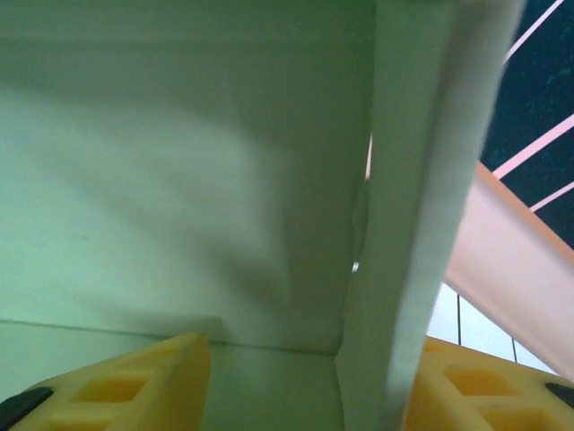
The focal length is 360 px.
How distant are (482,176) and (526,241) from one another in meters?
0.097

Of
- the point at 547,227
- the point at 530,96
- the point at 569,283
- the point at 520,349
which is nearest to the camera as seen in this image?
the point at 530,96

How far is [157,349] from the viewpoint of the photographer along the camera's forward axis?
81 millimetres

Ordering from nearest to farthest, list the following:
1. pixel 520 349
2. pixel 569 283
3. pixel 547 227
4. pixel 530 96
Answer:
pixel 530 96
pixel 547 227
pixel 569 283
pixel 520 349

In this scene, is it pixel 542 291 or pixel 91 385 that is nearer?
pixel 91 385

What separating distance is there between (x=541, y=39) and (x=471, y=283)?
27.3 centimetres

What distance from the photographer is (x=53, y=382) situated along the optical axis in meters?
0.067

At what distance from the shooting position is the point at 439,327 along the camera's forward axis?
1.192 ft

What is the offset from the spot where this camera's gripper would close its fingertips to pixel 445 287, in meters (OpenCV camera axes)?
(0.179, 0.044, 0.310)

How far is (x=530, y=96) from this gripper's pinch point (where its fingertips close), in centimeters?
30.9

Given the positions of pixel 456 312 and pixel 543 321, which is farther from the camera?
pixel 543 321

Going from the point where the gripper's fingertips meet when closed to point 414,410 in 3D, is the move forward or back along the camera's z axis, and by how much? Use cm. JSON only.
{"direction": "back", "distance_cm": 2.3}

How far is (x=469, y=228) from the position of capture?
0.386 m

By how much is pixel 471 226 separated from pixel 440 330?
4.62 inches

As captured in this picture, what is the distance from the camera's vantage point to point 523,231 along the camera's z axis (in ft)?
1.213

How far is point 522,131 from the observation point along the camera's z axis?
30.8 cm

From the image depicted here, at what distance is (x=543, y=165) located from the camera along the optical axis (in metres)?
0.321

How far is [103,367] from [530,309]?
50.2 cm

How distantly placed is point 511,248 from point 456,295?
0.080 meters

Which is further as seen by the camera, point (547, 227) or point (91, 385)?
point (547, 227)

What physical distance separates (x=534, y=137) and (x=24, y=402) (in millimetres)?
375

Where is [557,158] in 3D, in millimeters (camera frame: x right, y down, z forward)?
(242, -54, 313)

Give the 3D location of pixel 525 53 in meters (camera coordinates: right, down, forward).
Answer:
(0.184, -0.128, 0.270)

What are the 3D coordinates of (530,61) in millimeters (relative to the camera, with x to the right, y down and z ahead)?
(190, -123, 273)

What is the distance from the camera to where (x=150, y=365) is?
7.3cm

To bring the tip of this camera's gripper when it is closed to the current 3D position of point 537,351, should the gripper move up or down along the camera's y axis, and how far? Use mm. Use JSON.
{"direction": "down", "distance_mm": 140}

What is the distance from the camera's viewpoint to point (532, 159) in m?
0.320
